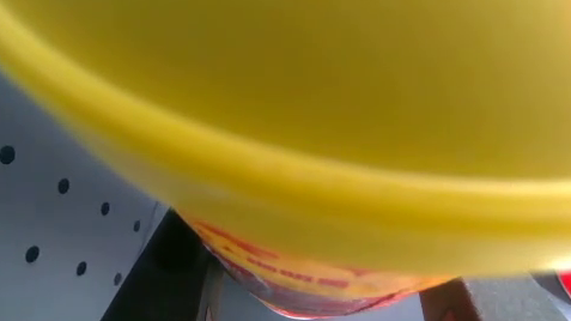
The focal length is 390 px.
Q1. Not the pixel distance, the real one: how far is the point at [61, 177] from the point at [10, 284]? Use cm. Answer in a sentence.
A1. The distance of the point at [61, 177] from the point at [10, 284] is about 4 cm.

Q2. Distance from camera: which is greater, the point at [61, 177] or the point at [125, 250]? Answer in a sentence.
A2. Depth comparison of the point at [61, 177] and the point at [125, 250]: the farther is the point at [125, 250].

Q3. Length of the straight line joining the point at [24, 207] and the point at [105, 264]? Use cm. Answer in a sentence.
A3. The estimated distance from the point at [105, 264] to the point at [24, 207] is 5 cm.

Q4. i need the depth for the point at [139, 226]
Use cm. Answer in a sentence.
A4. In this image, the depth of the point at [139, 226] is roughly 18 cm.

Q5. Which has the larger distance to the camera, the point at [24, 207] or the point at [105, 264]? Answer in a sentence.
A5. As for the point at [24, 207] and the point at [105, 264], the farther away is the point at [105, 264].

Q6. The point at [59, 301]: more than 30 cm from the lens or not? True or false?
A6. false

